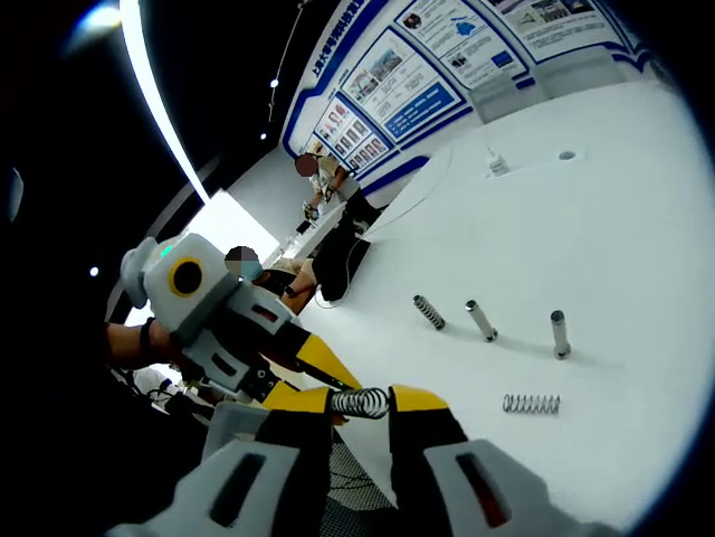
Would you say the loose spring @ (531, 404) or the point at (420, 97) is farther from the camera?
The point at (420, 97)
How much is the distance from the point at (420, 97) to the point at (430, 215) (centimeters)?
213.7cm
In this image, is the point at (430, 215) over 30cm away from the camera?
Yes
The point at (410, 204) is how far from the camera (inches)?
28.7in
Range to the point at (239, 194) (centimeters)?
397.7cm
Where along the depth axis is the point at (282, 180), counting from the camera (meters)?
4.339m
